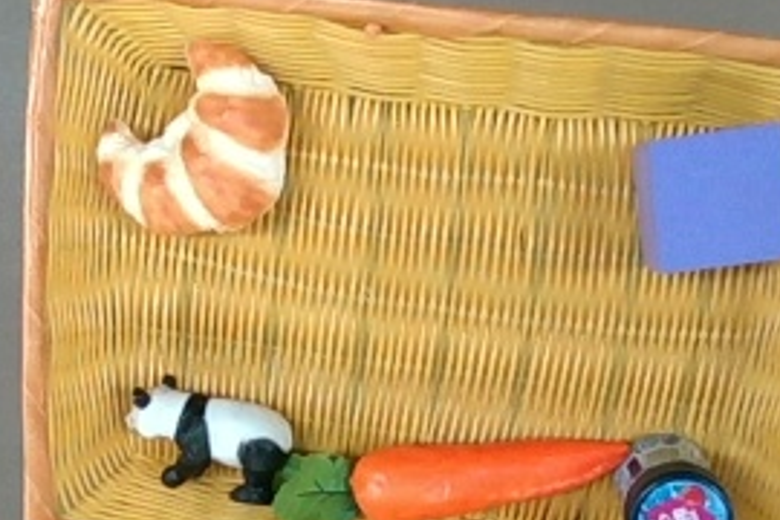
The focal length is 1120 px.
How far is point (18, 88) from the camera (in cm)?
60.1
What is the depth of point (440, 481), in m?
0.580
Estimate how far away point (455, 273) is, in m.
0.588
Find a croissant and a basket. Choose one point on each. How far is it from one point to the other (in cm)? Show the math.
Croissant: pixel (212, 177), depth ~ 54.5 cm
Basket: pixel (443, 287), depth ~ 59.0 cm
Gap across the image ~ 12.5 cm
Depth gap = 59.0 - 54.5 = 4.5 cm
Straight-line distance = sqrt(gap across the image**2 + depth gap**2) = sqrt(12.5**2 + 4.5**2) = 13.3 cm
